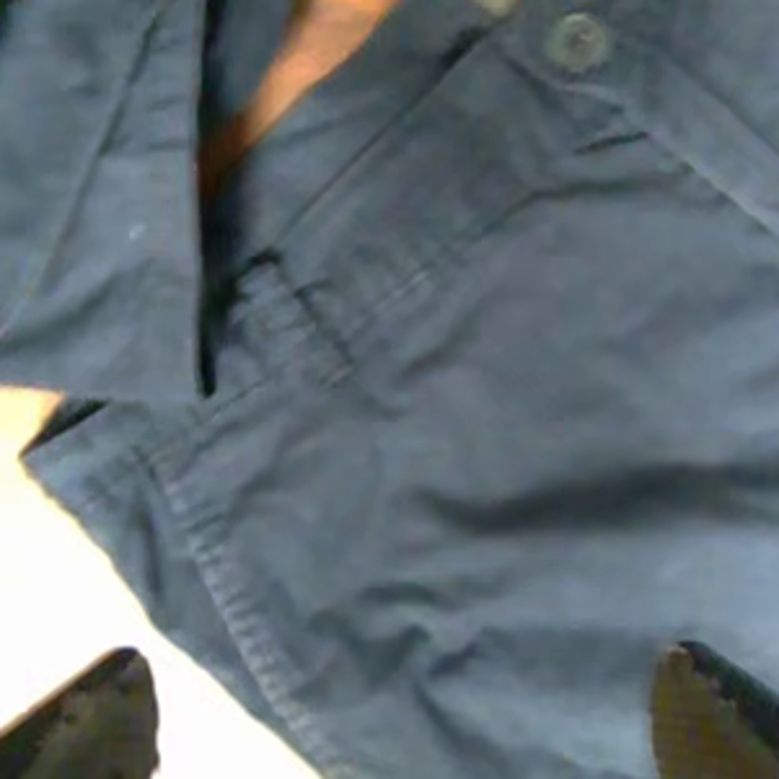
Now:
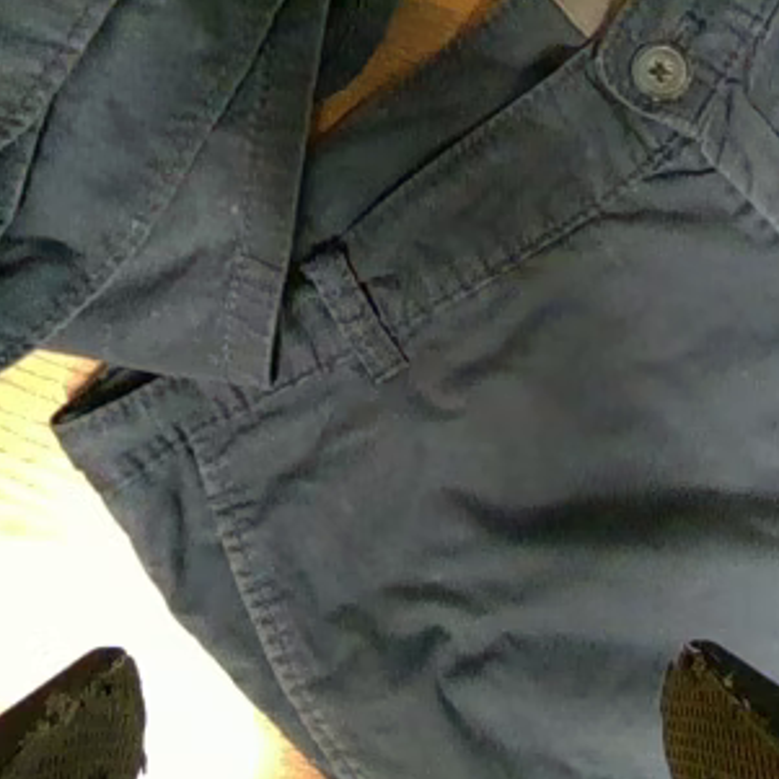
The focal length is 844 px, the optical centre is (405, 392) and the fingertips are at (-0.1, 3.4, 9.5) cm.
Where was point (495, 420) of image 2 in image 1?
[449, 414]
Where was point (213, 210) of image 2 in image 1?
[117, 235]
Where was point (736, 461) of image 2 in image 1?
[708, 432]
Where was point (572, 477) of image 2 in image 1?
[535, 464]
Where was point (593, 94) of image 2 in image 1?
[510, 73]
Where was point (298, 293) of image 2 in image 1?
[235, 307]
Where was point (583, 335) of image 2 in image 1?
[530, 318]
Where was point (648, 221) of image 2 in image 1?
[583, 195]
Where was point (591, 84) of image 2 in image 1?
[507, 63]
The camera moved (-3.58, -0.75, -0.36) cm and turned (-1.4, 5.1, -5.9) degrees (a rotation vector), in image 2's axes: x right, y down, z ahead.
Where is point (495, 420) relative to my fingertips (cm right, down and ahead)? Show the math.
Match in image 1: (449, 414)
Lens distortion: small
Without the rotation = (449, 414) rotated by (1.4, -5.1, 5.9) degrees = (373, 394)
Disparity in x = 373 - 495 = -122 px
Pixels from centre = 373 - 405 = -32 px
Depth = (focal length * move right - pixels from centre * move ahead) / disparity = (844 * (-3.58) - (-32) * (-0.36)) / (-122) = (-3021.52 - 11.52) / (-122) = -3033.04 / (-122) = 24.9 cm
Right of the camera = (x - centre x) * depth / focal length = (495 - 405) * 24.9 / 844 = 2.7 cm
Down from the camera = (y - centre y) * depth / focal length = (420 - 392) * 24.9 / 844 = 0.8 cm
From the fingertips = (right, down, depth) - fingertips = (2.7, 0.8, 24.9) - (-0.1, 3.4, 9.5) = (2.8, -2.6, 15.4) cm
If I closed now, would that point be between the fingertips? no
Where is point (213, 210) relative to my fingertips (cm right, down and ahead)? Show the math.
Match in image 1: (117, 235)
Lens distortion: small
Without the rotation = (117, 235) rotated by (1.4, -5.1, 5.9) degrees = (48, 174)
Disparity in x = 48 - 213 = -165 px
Pixels from centre = 48 - 405 = -357 px
Depth = (focal length * move right - pixels from centre * move ahead) / disparity = (844 * (-3.58) - (-357) * (-0.36)) / (-165) = (-3021.52 - 128.52) / (-165) = -3150.04 / (-165) = 19.1 cm
Right of the camera = (x - centre x) * depth / focal length = (213 - 405) * 19.1 / 844 = -4.3 cm
Down from the camera = (y - centre y) * depth / focal length = (210 - 392) * 19.1 / 844 = -4.1 cm
From the fingertips = (right, down, depth) - fingertips = (-4.3, -4.1, 19.1) - (-0.1, 3.4, 9.5) = (-4.2, -7.5, 9.6) cm
If I closed now, would that point be between the fingertips? no
